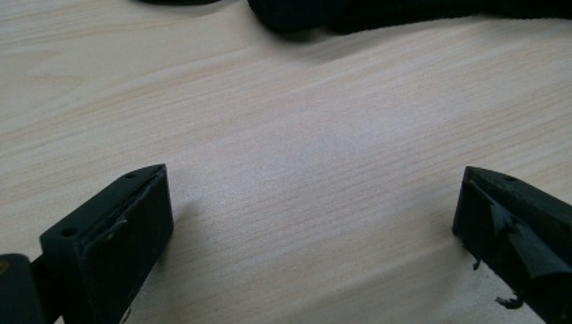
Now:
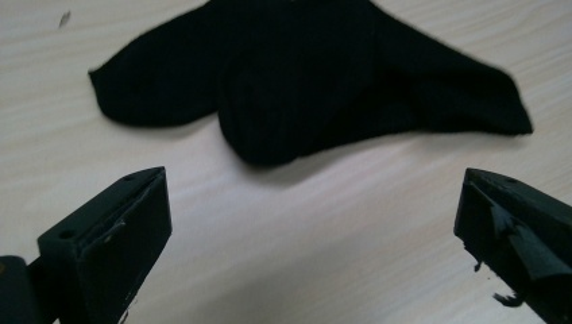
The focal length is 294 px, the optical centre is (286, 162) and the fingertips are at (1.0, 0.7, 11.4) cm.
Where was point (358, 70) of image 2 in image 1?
out of view
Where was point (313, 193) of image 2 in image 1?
[352, 69]
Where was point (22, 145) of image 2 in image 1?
[34, 15]
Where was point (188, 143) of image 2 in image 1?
[211, 18]
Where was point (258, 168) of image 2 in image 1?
[288, 41]
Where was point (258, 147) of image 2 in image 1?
[288, 15]
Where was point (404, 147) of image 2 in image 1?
[464, 30]
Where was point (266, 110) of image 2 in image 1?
out of view
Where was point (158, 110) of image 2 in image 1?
out of view
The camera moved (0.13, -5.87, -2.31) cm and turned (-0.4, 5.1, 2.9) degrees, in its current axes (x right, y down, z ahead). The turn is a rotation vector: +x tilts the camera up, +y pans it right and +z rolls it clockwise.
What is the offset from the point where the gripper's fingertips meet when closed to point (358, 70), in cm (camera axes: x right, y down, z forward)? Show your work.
In image 1: out of view, so can't triangulate
Depth by eye: about 18.4 cm
Right of the camera = (x - centre x) * depth / focal length = (358 - 286) * 18.4 / 294 = 4.5 cm
Down from the camera = (y - centre y) * depth / focal length = (70 - 162) * 18.4 / 294 = -5.8 cm
Offset = (right, down, depth) - fingertips = (4.5, -5.8, 18.4) - (1.0, 0.7, 11.4) = (3.5, -6.5, 7.0) cm
If I closed now, would that point be between the fingertips? no
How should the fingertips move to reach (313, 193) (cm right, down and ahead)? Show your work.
In image 1: (352, 69)
Lens distortion: small
With the camera's turn undone = (352, 69) rotated by (0.4, -5.1, -2.9) degrees = (320, 66)
Parallax in y = 66 - 193 = -127 px
Pixels from centre = 66 - 162 = -96 px
Depth = (focal length * move down - pixels from centre * move ahead) / parallax = (294 * (-5.87) - (-96) * (-2.31)) / (-127) = (-1725.78 - 221.76) / (-127) = -1947.54 / (-127) = 15.3 cm
Right of the camera = (x - centre x) * depth / focal length = (313 - 286) * 15.3 / 294 = 1.4 cm
Down from the camera = (y - centre y) * depth / focal length = (193 - 162) * 15.3 / 294 = 1.6 cm
Offset = (right, down, depth) - fingertips = (1.4, 1.6, 15.3) - (1.0, 0.7, 11.4) = (0.4, 0.9, 3.9) cm
If I closed now, would that point be between the fingertips? no
